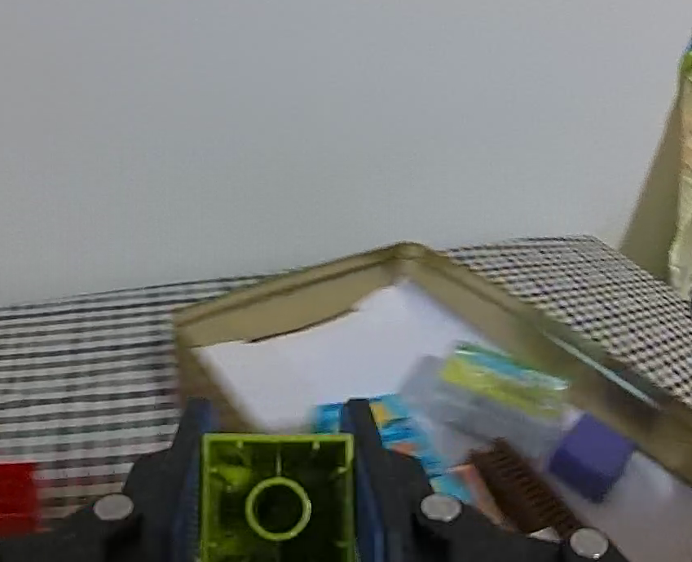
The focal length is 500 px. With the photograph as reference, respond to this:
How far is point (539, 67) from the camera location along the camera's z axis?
42.8 centimetres

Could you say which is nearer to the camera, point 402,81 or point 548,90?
point 402,81

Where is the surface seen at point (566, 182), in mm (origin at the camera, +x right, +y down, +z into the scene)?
(255, -112, 529)

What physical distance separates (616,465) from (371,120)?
0.30 m

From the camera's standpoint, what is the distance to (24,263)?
317mm

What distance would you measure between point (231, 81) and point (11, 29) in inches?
6.19

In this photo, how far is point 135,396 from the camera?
0.28 metres

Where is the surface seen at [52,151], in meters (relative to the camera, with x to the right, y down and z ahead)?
(-0.196, -0.090, 0.288)

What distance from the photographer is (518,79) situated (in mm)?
425

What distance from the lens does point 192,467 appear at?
91 millimetres

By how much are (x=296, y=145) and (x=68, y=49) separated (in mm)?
182

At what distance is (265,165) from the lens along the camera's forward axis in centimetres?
36.7

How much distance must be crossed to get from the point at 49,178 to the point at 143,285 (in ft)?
0.38

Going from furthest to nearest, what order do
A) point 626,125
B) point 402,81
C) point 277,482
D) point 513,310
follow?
point 626,125
point 402,81
point 513,310
point 277,482

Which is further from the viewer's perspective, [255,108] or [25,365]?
[255,108]

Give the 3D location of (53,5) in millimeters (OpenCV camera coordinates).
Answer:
(-176, -176, 238)

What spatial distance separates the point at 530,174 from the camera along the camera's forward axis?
0.50 m

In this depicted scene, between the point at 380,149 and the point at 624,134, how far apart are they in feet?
1.18

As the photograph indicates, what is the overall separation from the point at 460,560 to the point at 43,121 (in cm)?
33.5

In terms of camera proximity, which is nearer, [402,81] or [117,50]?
[117,50]

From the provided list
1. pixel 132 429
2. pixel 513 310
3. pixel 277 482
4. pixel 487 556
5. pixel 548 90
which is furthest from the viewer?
pixel 548 90

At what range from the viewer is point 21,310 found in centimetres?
32.7

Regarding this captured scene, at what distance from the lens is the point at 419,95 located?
0.39 metres
